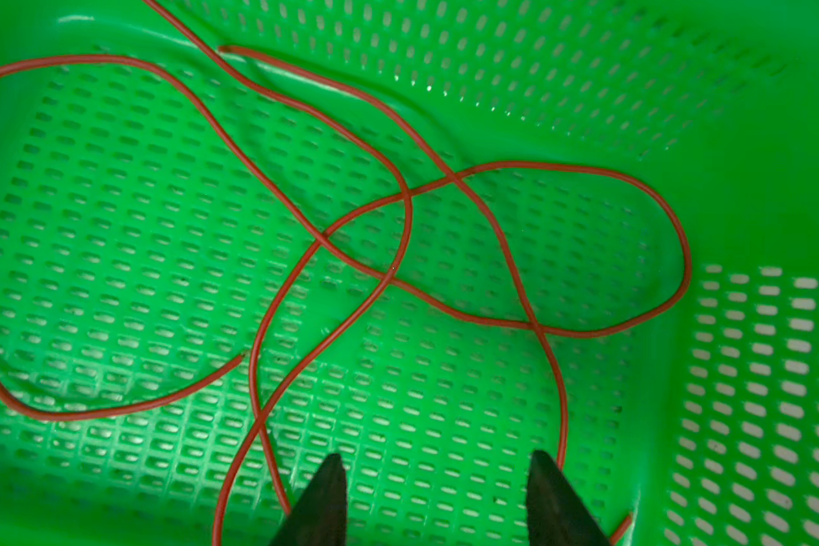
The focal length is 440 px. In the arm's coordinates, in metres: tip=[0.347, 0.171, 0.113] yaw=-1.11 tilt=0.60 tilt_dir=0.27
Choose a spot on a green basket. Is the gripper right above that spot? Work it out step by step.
Green basket: pixel (789, 422)
Going straight down, the gripper lands at: (395, 381)
Offset right in the image ≈ 0.138 m
Offset up in the image ≈ -0.008 m
Image right, in the arm's axes = (cos(yaw), sin(yaw)) = (cos(-1.11), sin(-1.11)) = (0.445, -0.896)
Image up, in the arm's axes = (-sin(yaw), cos(yaw)) = (0.896, 0.445)
Move = offset right × image right + offset up × image up = 0.138 × (0.445, -0.896) + (-0.008) × (0.896, 0.445) = (0.054, -0.127) m
Target = tip + move = (0.347, 0.171) + (0.054, -0.127) = (0.401, 0.044) m
Distance to move = √(0.054² + (-0.127)²) = 0.138 m
Lined up (within 0.02 m)? 0.138 ≥ 0.02, so no
